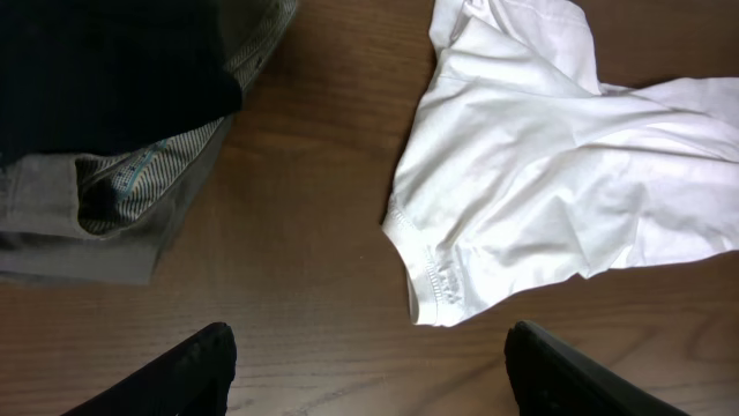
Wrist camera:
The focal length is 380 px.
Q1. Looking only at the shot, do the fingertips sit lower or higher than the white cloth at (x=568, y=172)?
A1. lower

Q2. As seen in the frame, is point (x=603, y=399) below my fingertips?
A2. yes

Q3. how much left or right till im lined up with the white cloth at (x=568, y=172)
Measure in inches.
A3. right by 8

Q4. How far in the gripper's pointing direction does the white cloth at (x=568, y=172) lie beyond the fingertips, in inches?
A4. 11

